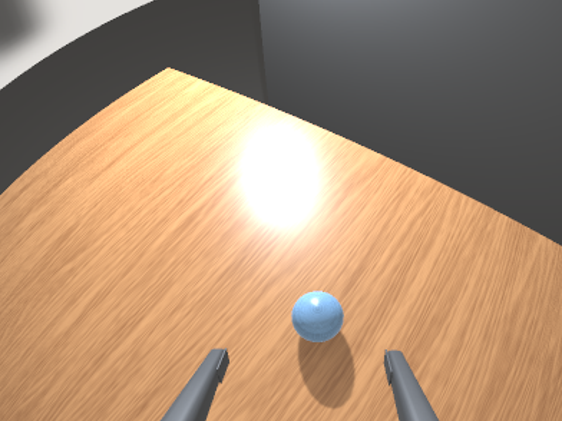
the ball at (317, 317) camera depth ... 0.239 m.
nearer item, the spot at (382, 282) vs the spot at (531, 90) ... The spot at (382, 282).
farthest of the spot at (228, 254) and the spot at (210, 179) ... The spot at (210, 179).
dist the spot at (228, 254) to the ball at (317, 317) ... 0.125 m.
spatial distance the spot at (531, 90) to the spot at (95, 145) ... 0.736 m.
